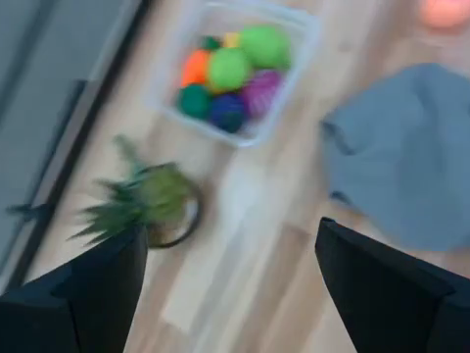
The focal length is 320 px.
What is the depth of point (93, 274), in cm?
6.8
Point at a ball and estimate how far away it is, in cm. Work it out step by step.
Pixel: (260, 88)
Opposite edges: (249, 113), (269, 70)
Apparent size = sqrt((269 - 249)^2 + (113 - 70)^2) = 47 px
Real size: about 5.8 cm
Depth = focal length * real size / apparent size = 320 * 5.8 / 47 = 39.5 cm
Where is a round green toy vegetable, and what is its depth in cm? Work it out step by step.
Pixel: (228, 64)
Opposite edges: (208, 69), (251, 69)
Apparent size = 251 - 208 = 43 px
Real size: about 5.1 cm
Depth = focal length * real size / apparent size = 320 * 5.1 / 43 = 38.0 cm
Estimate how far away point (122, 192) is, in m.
0.372
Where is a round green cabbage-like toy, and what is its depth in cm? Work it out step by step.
Pixel: (265, 40)
Opposite edges: (240, 47), (290, 47)
Apparent size = 290 - 240 = 50 px
Real size: about 6.2 cm
Depth = focal length * real size / apparent size = 320 * 6.2 / 50 = 39.7 cm
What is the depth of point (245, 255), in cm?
40.0
